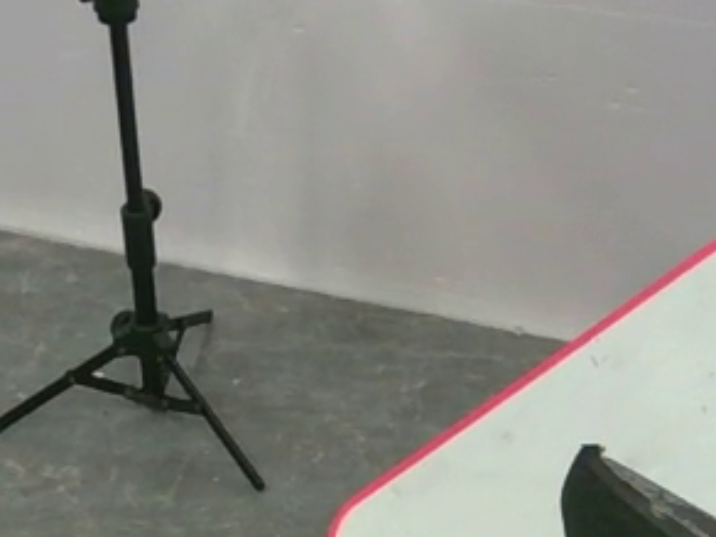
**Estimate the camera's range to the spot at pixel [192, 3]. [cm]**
About 77.2 cm from the camera.

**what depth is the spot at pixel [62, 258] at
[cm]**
Approximately 85.9 cm.

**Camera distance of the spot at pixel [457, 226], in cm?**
Looks like 79.8 cm.

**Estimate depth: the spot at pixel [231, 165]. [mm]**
829 mm.

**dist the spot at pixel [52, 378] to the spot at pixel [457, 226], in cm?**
Just about 31.4 cm.

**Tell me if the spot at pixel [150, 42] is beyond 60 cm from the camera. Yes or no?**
Yes

